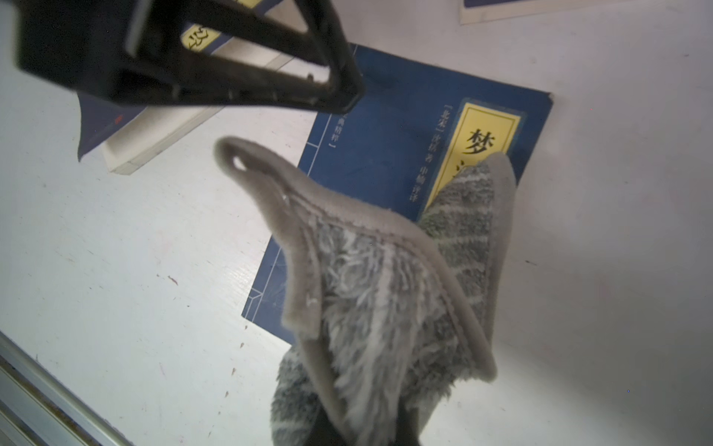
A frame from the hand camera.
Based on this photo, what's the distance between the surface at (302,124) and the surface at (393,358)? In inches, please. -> 6.0in
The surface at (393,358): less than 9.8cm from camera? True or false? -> True
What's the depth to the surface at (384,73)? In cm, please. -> 16.5cm
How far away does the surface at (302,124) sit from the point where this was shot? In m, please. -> 0.174m
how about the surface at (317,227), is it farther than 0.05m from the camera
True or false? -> True
